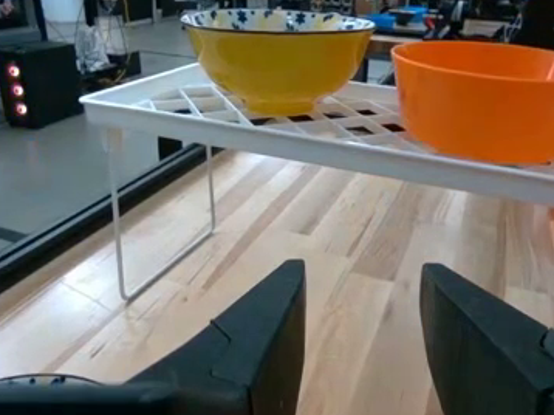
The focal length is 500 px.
The approach-axis offset between the TCP and the cream floral bowl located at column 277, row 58 is 19.2 centimetres.
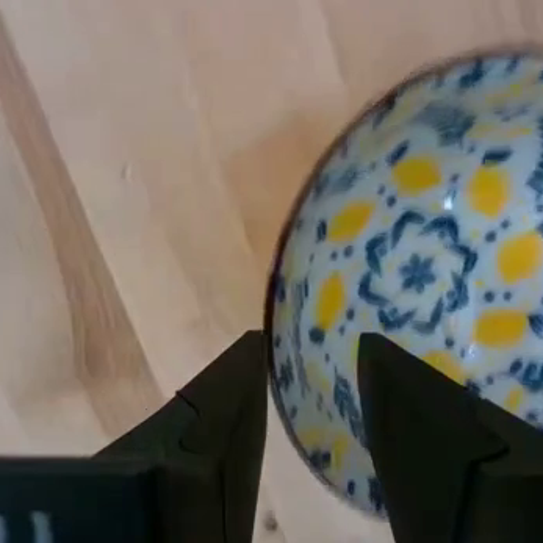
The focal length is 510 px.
The approach-axis offset between the TCP and the cream floral mini bowl located at column 507, row 251 is 6.0 centimetres.
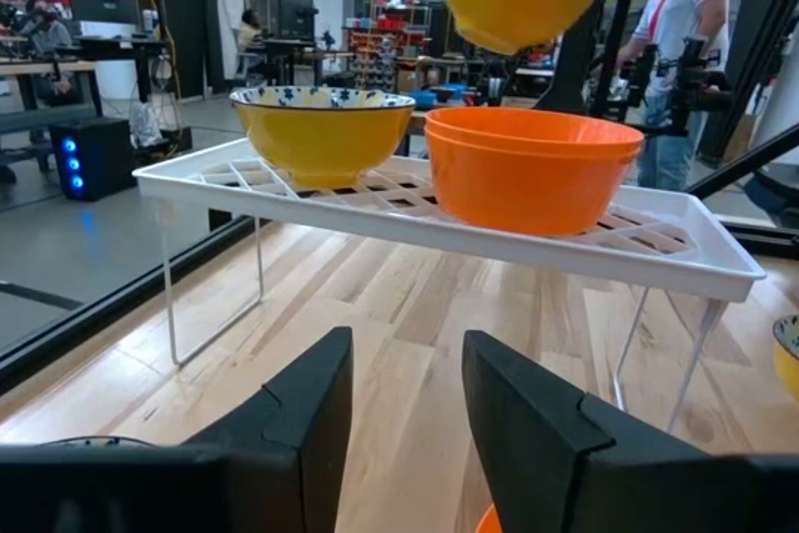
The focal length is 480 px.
The approach-axis offset between the TCP and the rack located at column 725, row 253 is 13.1 centimetres.
